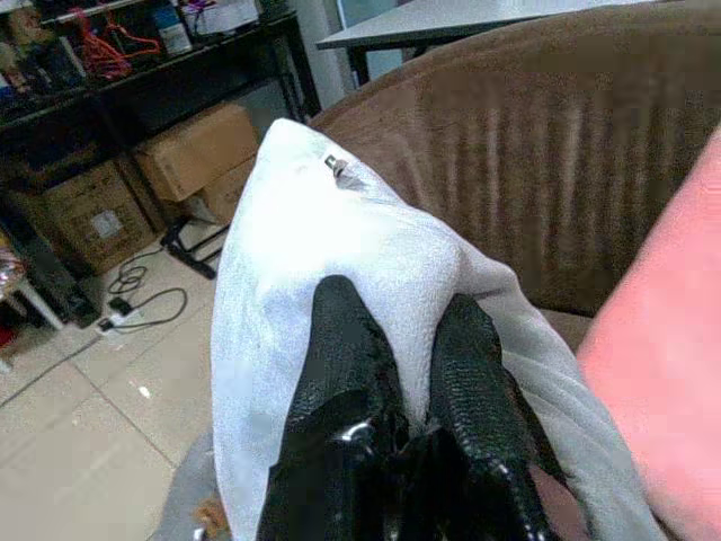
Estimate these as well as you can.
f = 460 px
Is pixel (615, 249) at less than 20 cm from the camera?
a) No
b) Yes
a
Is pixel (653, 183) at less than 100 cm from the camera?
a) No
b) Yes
b
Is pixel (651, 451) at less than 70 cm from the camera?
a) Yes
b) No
a
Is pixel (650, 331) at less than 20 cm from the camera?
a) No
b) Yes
a
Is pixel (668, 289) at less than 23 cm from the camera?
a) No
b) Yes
a
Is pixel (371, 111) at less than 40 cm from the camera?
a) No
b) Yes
a
